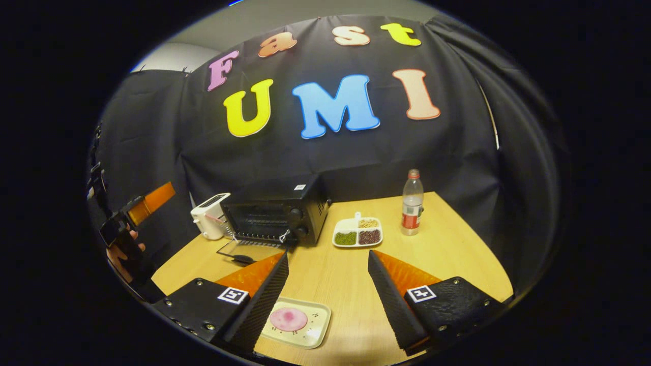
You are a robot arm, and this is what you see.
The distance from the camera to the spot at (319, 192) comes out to 23.1 in.
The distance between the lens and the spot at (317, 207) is 20.3 in.
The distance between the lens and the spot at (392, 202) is 26.4 in.
